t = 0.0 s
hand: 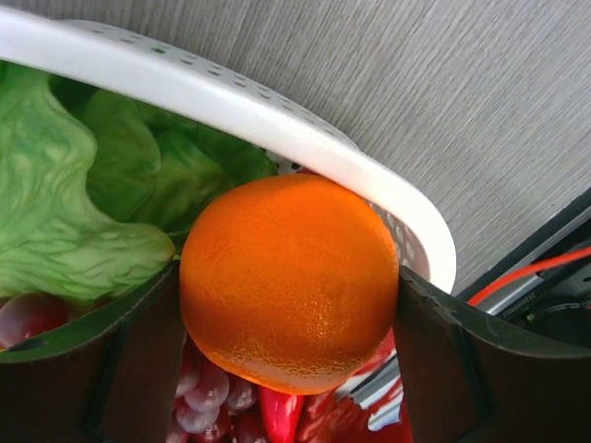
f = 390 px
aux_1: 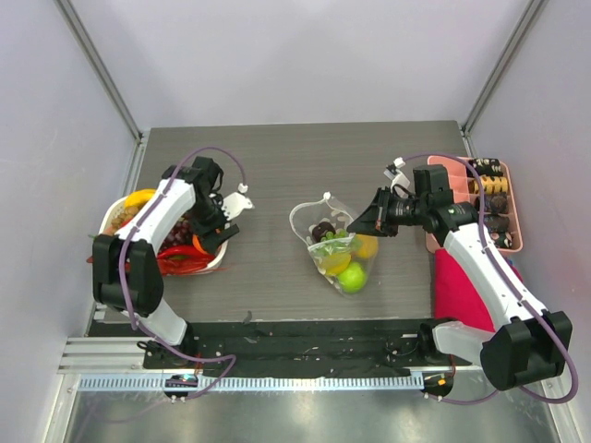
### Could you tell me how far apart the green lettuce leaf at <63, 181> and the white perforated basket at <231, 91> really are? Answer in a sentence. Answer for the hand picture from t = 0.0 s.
The real-world distance between the green lettuce leaf at <63, 181> and the white perforated basket at <231, 91> is approximately 5.9 centimeters.

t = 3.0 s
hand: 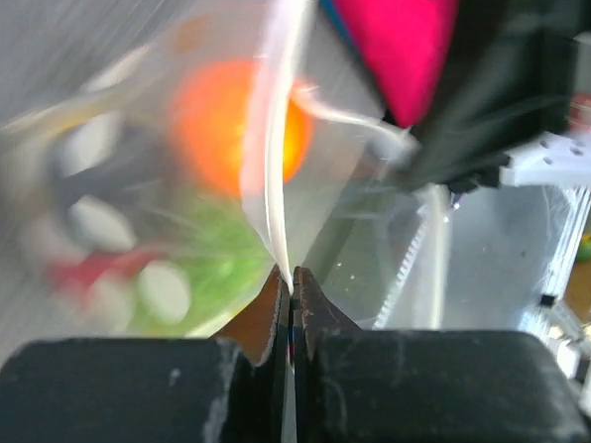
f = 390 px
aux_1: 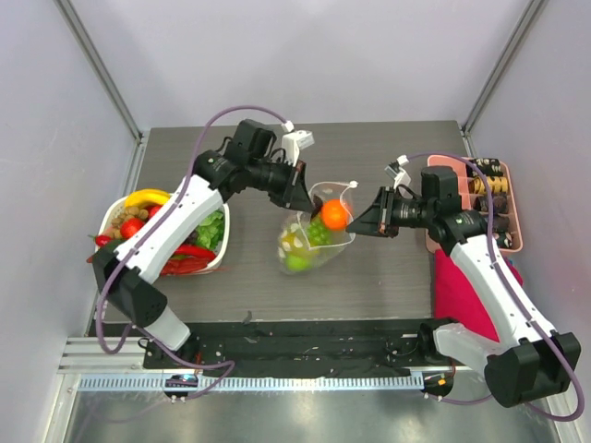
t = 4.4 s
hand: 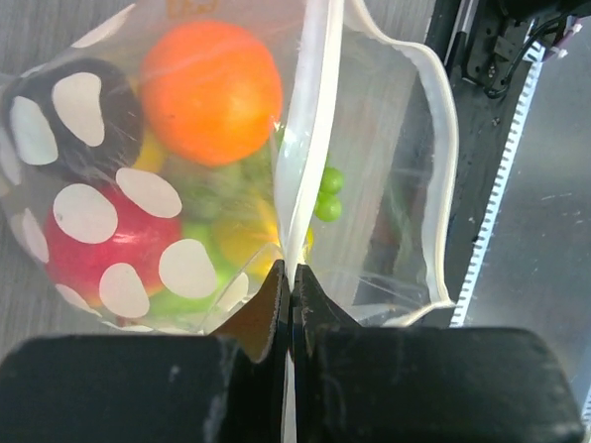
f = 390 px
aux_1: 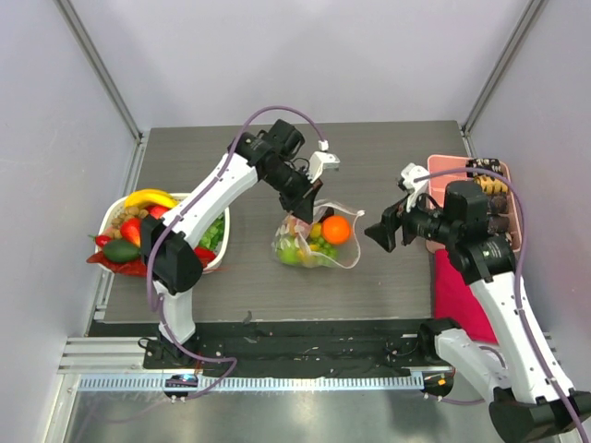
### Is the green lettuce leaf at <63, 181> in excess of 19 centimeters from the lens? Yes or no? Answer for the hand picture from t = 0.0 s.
no

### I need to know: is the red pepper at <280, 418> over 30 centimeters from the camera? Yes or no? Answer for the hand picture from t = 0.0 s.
no

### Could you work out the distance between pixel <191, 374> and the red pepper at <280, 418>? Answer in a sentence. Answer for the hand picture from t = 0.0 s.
The segment joining pixel <191, 374> and the red pepper at <280, 418> has a length of 5.3 centimeters.

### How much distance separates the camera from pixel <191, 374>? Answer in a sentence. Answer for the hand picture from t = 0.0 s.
The range from the camera to pixel <191, 374> is 16.2 centimeters.

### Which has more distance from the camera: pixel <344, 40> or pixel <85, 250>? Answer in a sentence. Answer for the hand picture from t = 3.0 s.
Seen from the camera, of pixel <85, 250> and pixel <344, 40> the further one is pixel <344, 40>.

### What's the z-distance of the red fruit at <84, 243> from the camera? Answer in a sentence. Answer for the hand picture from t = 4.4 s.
The red fruit at <84, 243> appears at a camera distance of 22.4 centimeters.

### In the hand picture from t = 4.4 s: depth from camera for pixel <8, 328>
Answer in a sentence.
Looking through the camera, pixel <8, 328> is about 29.0 centimeters away.

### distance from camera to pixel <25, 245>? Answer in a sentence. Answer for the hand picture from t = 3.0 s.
The distance from the camera to pixel <25, 245> is 32.0 centimeters.

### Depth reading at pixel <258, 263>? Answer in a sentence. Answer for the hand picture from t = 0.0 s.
The estimated depth of pixel <258, 263> from the camera is 10.8 centimeters.

